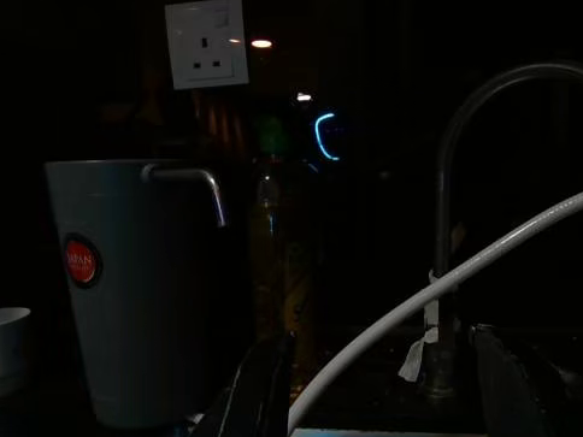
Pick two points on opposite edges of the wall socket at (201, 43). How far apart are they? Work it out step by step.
True size: about 8.1 cm
Edge pixels: (169, 47), (245, 40)
Apparent size = sqrt((245 - 169)^2 + (47 - 40)^2) = 76 px
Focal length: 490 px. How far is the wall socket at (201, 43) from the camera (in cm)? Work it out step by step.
Distance from the camera = focal length * true size / apparent size = 490 * 8.1 / 76 = 52.2 cm
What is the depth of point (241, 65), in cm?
50.2
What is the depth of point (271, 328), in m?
0.47
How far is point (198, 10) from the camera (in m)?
0.49
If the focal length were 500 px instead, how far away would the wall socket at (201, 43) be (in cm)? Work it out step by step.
Distance from the camera = focal length * true size / apparent size = 500 * 8.1 / 76 = 53.3 cm
